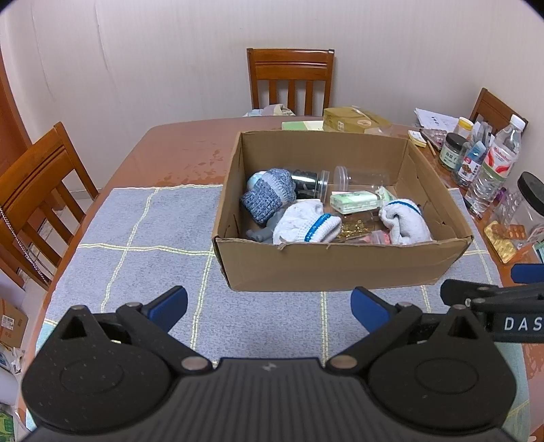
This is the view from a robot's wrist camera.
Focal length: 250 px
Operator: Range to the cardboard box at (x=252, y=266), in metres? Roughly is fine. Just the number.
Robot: 0.26
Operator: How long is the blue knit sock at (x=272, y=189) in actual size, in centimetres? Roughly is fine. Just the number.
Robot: 7
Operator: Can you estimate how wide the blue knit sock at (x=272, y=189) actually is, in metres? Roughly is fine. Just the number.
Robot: 0.05
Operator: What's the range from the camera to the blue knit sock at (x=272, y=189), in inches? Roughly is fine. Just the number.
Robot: 13
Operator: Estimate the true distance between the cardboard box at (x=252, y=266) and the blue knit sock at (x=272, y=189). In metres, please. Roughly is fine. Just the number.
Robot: 0.12
